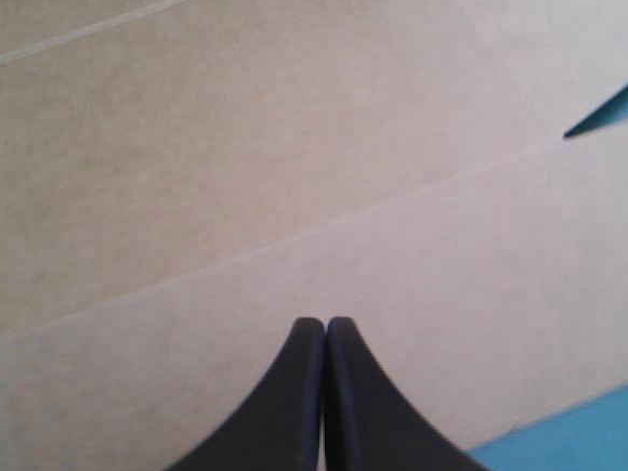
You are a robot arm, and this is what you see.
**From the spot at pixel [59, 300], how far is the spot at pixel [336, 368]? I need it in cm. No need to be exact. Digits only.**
20

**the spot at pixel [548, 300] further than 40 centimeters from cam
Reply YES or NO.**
NO

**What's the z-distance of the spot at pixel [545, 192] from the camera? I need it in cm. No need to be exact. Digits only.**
25

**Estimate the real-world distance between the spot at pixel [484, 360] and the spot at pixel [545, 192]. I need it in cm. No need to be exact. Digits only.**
8

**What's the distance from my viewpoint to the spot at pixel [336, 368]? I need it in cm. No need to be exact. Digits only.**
10

